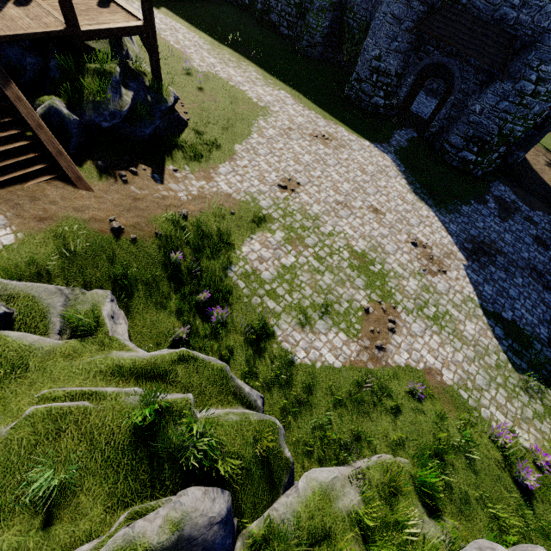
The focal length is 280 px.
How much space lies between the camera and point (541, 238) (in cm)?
1655

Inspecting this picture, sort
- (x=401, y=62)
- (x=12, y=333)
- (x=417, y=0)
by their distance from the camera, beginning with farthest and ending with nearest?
(x=401, y=62) → (x=417, y=0) → (x=12, y=333)

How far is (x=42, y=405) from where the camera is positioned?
16.3ft

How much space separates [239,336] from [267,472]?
12.9 ft

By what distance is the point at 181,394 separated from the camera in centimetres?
602

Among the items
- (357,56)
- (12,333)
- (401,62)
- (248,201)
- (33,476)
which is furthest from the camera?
(357,56)

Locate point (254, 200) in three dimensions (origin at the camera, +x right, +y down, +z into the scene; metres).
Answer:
(-0.97, -3.48, 12.73)

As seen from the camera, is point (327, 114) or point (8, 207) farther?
point (327, 114)

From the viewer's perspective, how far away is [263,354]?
29.9ft

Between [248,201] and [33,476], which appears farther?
[248,201]

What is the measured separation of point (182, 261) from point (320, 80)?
20210 mm

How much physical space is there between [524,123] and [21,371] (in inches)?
984

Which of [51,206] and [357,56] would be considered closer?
[51,206]

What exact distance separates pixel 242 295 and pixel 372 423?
19.2ft

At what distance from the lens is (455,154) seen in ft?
61.6

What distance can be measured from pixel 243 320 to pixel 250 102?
48.3 ft

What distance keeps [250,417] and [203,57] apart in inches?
913

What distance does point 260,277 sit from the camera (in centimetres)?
1055

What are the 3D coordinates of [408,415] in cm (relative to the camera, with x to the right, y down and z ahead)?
(412, 434, 854)

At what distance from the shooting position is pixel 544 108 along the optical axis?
51.5 feet

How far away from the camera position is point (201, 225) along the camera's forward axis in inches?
424

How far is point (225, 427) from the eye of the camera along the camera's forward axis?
6160 mm

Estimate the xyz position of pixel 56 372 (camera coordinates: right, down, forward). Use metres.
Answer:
(-4.54, 2.01, 5.71)
